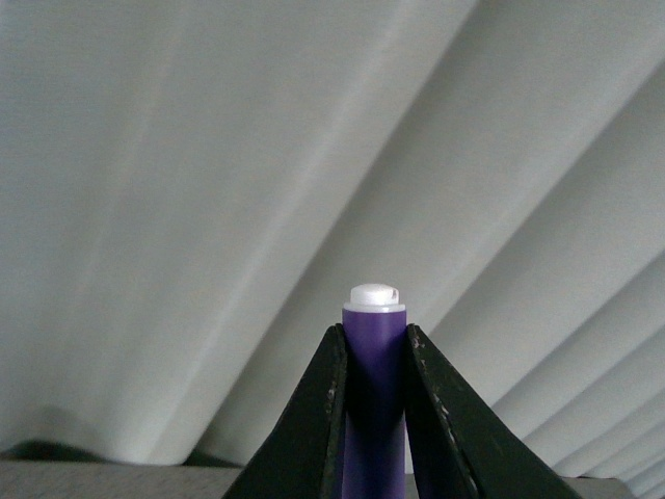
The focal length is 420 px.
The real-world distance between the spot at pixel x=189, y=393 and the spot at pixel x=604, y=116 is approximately 37 cm.
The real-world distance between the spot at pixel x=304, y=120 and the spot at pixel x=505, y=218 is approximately 17 cm.
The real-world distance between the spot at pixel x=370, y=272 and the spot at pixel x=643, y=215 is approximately 24 cm.
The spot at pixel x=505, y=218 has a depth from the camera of 31 cm.
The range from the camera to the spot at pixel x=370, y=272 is 34 cm.
